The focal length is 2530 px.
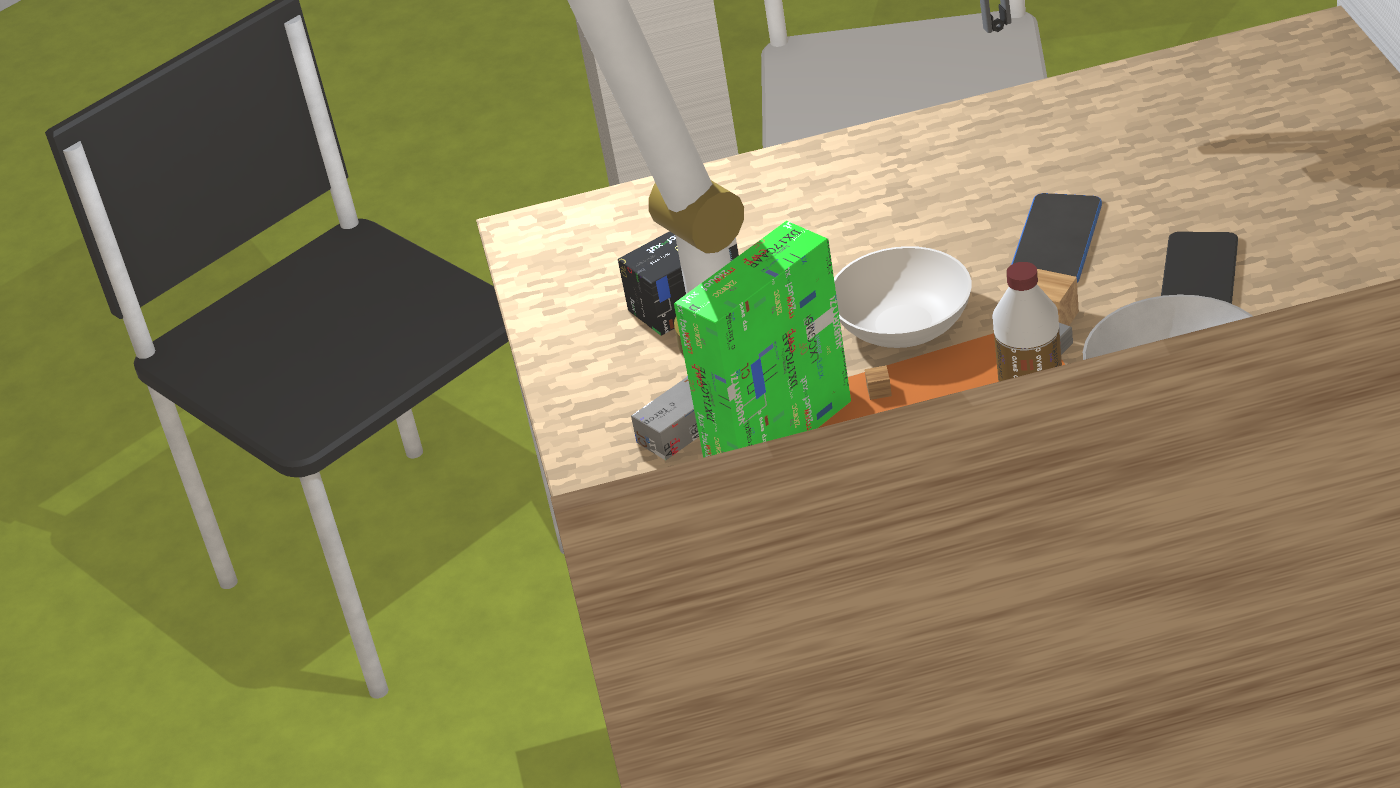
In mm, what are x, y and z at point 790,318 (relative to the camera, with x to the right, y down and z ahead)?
(90, -75, 2508)

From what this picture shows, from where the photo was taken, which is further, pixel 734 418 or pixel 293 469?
pixel 293 469

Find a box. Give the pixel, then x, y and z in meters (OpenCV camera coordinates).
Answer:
[765, 343], at (0.064, -0.050, 2.493)

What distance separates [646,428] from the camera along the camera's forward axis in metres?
2.600

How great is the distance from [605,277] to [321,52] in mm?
2458

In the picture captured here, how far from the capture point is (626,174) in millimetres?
4273

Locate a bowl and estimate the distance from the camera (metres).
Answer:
(902, 295), 2.752 metres

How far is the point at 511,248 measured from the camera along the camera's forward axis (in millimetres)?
2941

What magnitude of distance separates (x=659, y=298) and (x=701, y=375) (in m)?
0.264

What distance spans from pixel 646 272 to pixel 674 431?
8.87 inches

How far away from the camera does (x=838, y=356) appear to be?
2.590m

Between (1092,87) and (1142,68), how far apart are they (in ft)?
0.227

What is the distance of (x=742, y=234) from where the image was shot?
289.6cm

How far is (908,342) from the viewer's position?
2.650 metres

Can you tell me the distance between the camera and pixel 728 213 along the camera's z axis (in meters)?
2.617

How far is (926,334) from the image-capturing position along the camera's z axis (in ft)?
8.671

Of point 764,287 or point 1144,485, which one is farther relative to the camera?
point 764,287

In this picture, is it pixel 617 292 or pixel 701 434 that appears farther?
pixel 617 292

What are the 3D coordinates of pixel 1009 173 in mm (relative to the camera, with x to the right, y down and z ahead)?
(356, -253, 2913)
